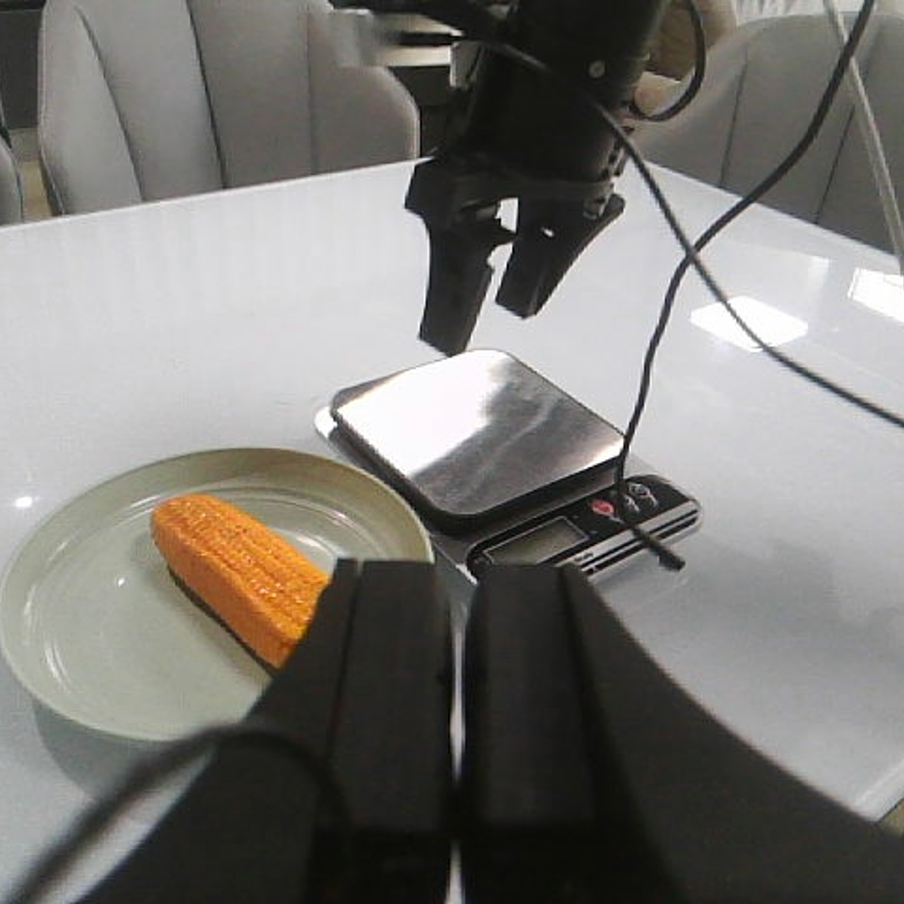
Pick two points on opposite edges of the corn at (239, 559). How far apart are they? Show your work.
Physical size ≈ 4.4 cm
Endpoints: (203, 604), (267, 527)
Size in pixels = sqrt((267 - 203)^2 + (604 - 527)^2) = 100 px
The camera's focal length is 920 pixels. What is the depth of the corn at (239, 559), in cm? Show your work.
Depth = focal length * physical size / size in pixels = 920 * 4.4 / 100 = 40.5 cm
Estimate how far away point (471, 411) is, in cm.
55.2
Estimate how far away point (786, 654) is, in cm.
45.7
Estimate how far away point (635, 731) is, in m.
0.075
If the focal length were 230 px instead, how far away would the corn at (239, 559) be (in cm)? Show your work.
Depth = focal length * physical size / size in pixels = 230 * 4.4 / 100 = 10.1 cm
